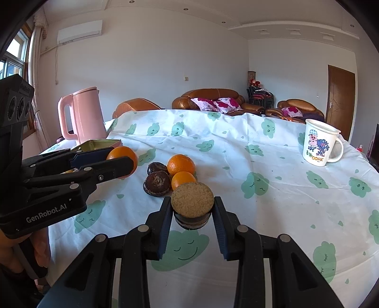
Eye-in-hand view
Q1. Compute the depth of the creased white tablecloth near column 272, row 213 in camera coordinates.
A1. ~0.164 meters.

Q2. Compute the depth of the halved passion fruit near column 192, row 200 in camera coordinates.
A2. ~0.109 meters.

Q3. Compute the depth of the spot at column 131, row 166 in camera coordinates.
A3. ~0.134 meters.

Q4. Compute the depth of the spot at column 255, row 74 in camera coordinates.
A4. ~3.669 meters.

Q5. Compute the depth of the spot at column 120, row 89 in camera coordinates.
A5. ~2.042 meters.

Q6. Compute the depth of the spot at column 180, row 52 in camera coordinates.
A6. ~2.356 meters.

